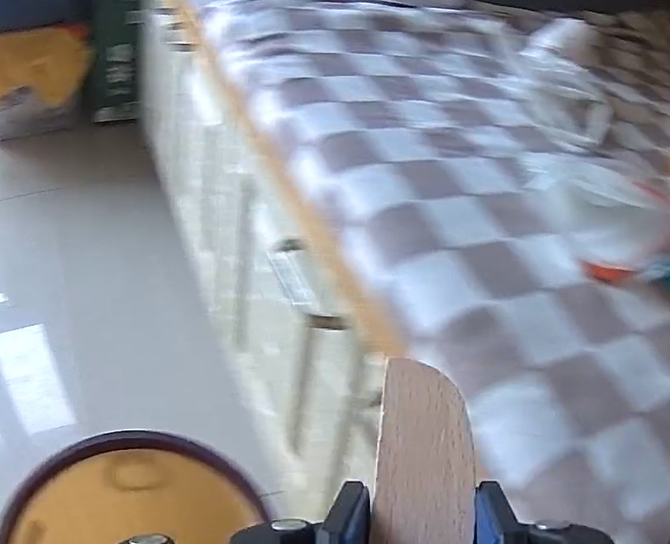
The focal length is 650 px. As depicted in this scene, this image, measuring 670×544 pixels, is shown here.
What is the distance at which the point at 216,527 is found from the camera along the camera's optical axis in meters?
0.578

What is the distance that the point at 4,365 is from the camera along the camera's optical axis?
898 mm

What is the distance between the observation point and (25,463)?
30.62 inches

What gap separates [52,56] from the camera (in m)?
1.219

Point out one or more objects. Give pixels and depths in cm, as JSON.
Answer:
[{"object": "flat wooden handle", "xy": [419, 495], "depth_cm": 13.0}, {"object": "round bin", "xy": [122, 495], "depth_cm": 57.1}]

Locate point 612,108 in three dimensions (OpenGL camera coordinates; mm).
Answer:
(247, 155, -534)

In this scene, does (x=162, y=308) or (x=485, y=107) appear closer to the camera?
(x=485, y=107)

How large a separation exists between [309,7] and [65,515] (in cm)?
51.2

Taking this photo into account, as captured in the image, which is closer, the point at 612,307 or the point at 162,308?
the point at 612,307

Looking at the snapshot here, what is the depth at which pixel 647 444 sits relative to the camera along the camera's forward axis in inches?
9.47

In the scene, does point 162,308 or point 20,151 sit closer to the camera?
point 162,308

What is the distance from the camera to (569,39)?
0.518 metres

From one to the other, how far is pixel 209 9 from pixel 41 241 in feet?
2.402

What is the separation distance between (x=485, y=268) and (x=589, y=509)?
5.31 inches

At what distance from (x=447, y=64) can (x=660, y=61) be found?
347 mm

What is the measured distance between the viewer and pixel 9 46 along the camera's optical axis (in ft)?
3.854

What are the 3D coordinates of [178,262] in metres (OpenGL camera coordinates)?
(-0.278, 0.020, -1.121)

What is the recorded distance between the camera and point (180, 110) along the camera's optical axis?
94.9cm
